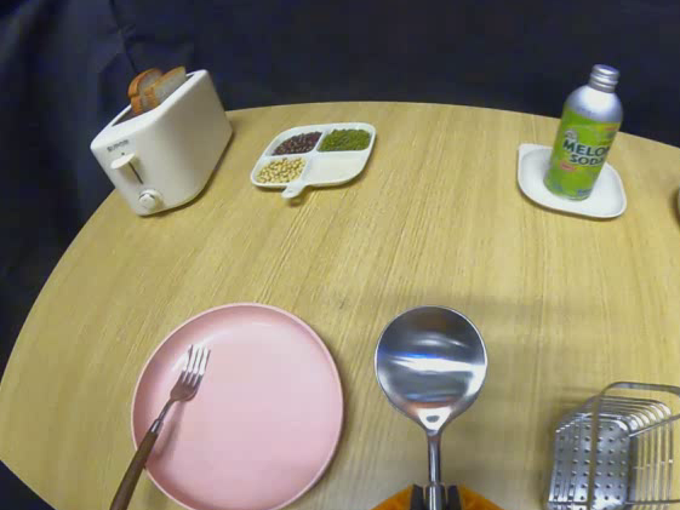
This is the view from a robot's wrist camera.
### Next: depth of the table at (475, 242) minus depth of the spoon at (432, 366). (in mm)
253

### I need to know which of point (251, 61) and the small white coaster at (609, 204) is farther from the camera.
point (251, 61)

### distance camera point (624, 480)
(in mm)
195

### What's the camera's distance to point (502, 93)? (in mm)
638

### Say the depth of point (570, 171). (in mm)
381

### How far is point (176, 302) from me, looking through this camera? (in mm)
422

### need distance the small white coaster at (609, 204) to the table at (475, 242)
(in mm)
189

